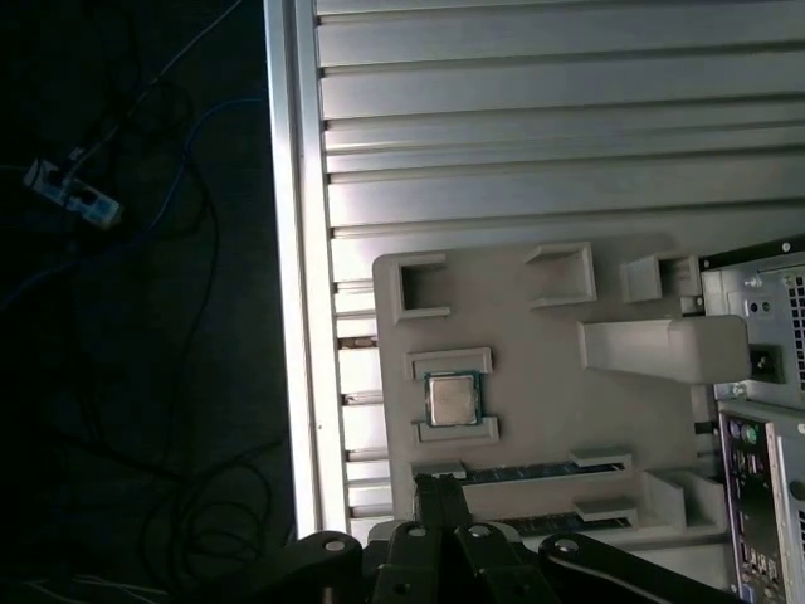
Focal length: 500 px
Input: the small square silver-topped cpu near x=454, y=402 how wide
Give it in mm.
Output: approximately 35 mm
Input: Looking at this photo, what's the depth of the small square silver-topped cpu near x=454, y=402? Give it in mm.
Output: approximately 336 mm
